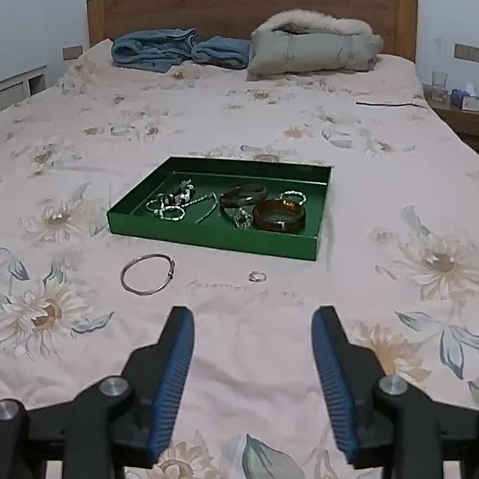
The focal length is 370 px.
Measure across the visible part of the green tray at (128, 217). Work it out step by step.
True size ≈ 30.2 cm
Edges: (131, 190), (322, 214)
Size in pixels = √((322 − 131)² + (214 − 190)²) = 193 px
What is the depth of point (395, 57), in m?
1.51
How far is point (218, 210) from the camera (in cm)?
55.9
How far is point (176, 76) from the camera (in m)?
1.55
